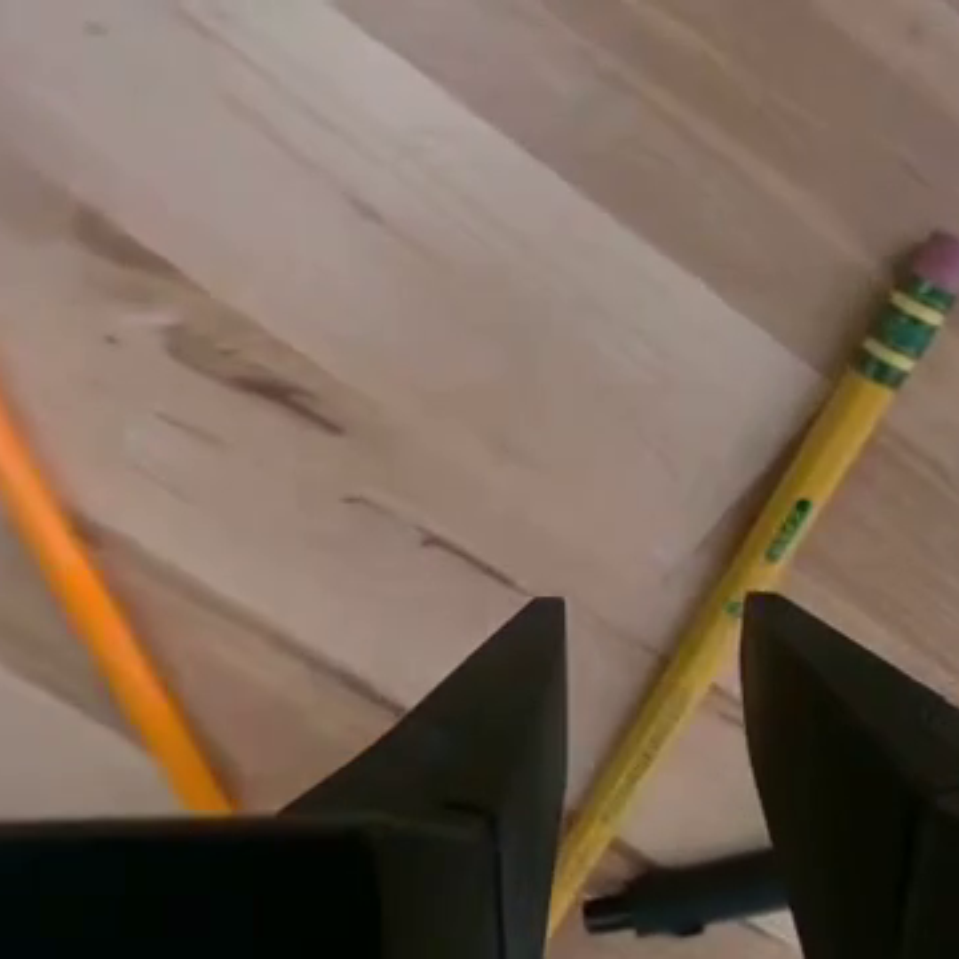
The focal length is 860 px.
1. Suppose the robot picks up the yellow pencil located at (792, 507), then the orange pencil located at (49, 534). Which way does its hand move between the picks, right or left?
left
2. If the orange pencil located at (49, 534) were slid straight up to the top edge of the photo, would it still be in the right half?
no
3. Were the photo reflected across its vertical midline, where would the black pen located at (672, 904) end up, right or left?
left
4. Which side edge, left or right, could the yellow pencil located at (792, 507) reach with the shorter sideways trip?
right
